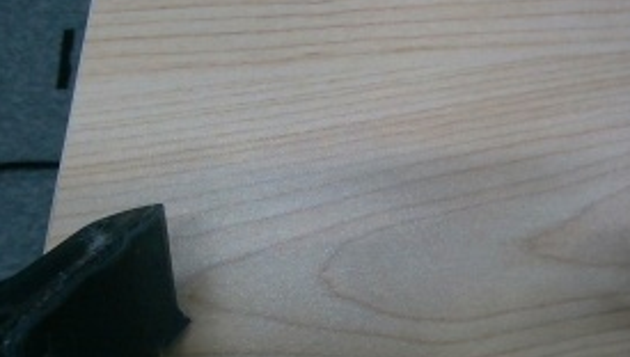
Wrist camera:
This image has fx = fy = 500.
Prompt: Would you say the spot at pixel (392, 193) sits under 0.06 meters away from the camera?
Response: no

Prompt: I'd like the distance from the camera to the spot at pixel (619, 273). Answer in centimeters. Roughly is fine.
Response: 10 centimeters

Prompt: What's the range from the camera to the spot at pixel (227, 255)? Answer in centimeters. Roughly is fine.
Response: 11 centimeters

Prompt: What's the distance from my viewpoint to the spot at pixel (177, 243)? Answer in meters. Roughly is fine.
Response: 0.11 meters

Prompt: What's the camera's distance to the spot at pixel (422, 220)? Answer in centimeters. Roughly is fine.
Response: 11 centimeters

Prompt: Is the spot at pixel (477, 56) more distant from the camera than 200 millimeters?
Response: no

